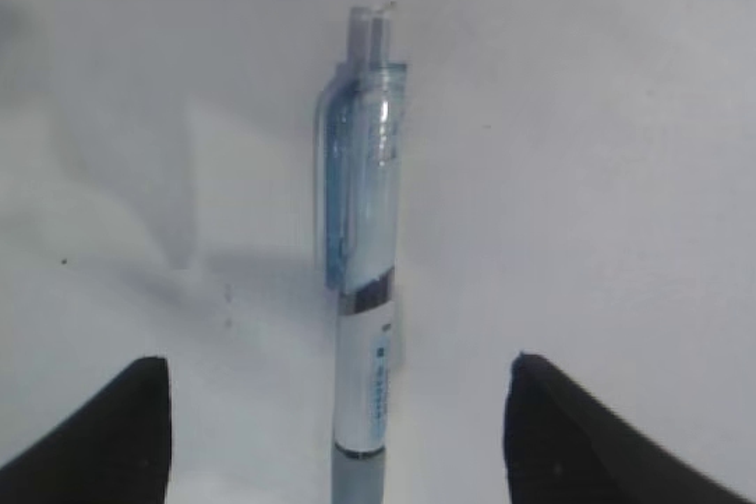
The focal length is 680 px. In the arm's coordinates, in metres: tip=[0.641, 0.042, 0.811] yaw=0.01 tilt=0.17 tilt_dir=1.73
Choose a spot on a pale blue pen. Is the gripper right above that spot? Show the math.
Pale blue pen: pixel (364, 291)
Spot straight below the gripper: (339, 349)
Offset right in the image: about 0.005 m
Offset up in the image: about 0.013 m
Image right, in the arm's axes = (cos(yaw), sin(yaw)) = (cos(0.01), sin(0.01)) = (1.000, 0.010)
Image up, in the arm's axes = (-sin(yaw), cos(yaw)) = (-0.010, 1.000)
Move = offset right * image right + offset up * image up = 0.005 * (1.000, 0.010) + 0.013 * (-0.010, 1.000) = (0.005, 0.013) m
Goal = tip + move = (0.641, 0.042) + (0.005, 0.013) = (0.646, 0.055) m
Length of the move = sqrt(0.005^2 + 0.013^2) = 0.014 m
Lined up (within 0.02 m)? 0.014 < 0.02, so yes
